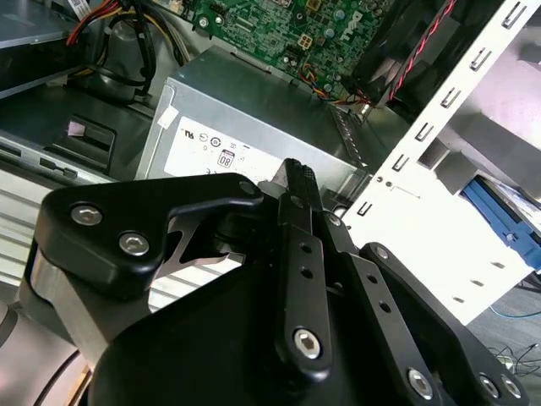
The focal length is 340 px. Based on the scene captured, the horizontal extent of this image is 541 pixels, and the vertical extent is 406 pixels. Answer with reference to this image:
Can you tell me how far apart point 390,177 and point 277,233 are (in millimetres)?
131

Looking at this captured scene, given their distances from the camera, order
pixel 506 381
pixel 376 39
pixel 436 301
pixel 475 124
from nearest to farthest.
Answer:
pixel 506 381 → pixel 436 301 → pixel 376 39 → pixel 475 124

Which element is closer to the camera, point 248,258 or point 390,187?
point 248,258

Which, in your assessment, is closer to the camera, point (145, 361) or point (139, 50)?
point (145, 361)

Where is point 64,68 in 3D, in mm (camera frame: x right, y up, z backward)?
(-184, 119, -297)

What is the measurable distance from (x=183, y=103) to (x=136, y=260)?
0.499 feet

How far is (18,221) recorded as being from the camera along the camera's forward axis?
453 millimetres

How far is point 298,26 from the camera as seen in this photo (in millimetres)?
300

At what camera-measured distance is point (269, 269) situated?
0.091 metres

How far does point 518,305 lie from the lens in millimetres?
1650

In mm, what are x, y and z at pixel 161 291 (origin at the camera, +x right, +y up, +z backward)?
(-166, -138, -510)

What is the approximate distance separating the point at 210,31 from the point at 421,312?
0.982 ft

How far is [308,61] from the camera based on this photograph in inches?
12.44

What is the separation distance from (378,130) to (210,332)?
236 mm

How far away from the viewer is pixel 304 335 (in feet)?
0.214

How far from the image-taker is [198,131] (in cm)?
21.1

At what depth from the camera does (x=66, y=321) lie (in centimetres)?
7.5

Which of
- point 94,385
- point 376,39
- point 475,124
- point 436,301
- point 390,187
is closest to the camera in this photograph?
point 94,385

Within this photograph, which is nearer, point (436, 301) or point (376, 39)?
point (436, 301)

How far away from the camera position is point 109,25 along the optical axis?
0.957 ft

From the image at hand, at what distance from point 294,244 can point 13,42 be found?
25.6 centimetres

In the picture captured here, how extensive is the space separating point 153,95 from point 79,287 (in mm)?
317

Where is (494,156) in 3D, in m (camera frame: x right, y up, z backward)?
(0.210, 0.042, -0.309)
